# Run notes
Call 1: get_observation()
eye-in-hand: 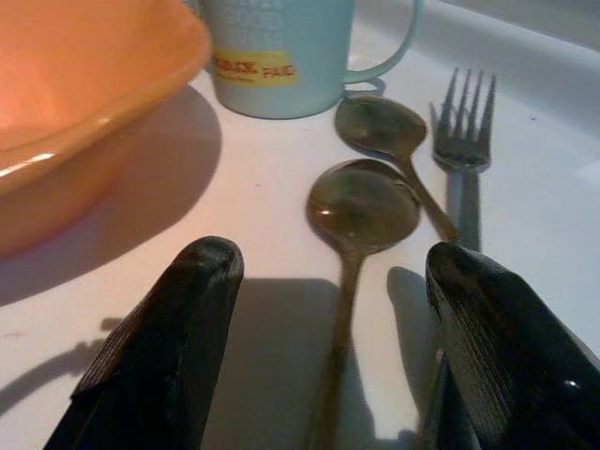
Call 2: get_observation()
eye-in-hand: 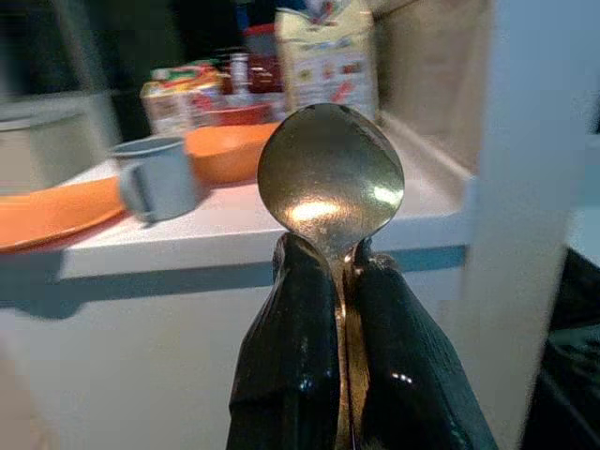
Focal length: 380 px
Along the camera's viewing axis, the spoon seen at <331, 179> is 10.9 centimetres out.
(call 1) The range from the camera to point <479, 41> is 22.8 centimetres.
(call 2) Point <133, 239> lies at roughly 39.5 centimetres from the camera.
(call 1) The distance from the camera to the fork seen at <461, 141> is 17.9 centimetres.
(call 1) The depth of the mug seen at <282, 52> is 17.2 centimetres.
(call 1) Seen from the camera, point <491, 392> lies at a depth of 7.0 centimetres.
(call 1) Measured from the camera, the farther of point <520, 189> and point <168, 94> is point <520, 189>.
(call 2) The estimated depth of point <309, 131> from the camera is 11.8 centimetres.
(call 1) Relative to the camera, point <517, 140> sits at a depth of 18.4 centimetres.
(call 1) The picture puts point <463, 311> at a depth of 8.1 centimetres.
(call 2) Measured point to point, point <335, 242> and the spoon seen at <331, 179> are 1.9 centimetres apart.
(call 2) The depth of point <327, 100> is 65.6 centimetres.
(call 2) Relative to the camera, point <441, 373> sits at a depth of 6.1 centimetres.
